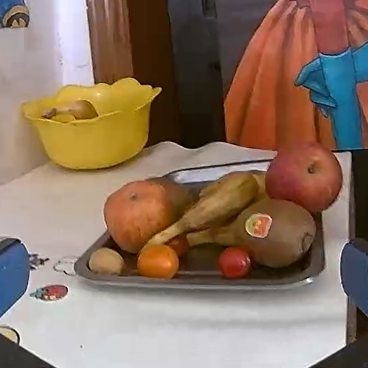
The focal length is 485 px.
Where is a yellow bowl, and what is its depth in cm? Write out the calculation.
Position in the image: (93, 127)
Opposite edges: (35, 133), (149, 118)
Size in the image = √((149 − 35)² + (133 − 118)²) = 115 px
Real size ≈ 17.7 cm
Depth = focal length × real size ÷ size in the image = 485 × 17.7 ÷ 115 = 74.6 cm
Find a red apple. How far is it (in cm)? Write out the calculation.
Position in the image: (303, 176)
Opposite edges: (271, 161), (342, 188)
Size in the image = √((342 − 271)² + (188 − 161)²) = 76 px
Real size ≈ 6.8 cm
Depth = focal length × real size ÷ size in the image = 485 × 6.8 ÷ 76 = 43.4 cm
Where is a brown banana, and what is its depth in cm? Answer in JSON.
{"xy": [210, 209], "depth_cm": 41.2}
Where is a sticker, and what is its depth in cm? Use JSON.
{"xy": [258, 225], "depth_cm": 37.5}
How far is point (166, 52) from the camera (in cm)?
102.6
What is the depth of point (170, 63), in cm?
104.6
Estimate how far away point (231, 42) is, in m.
1.045
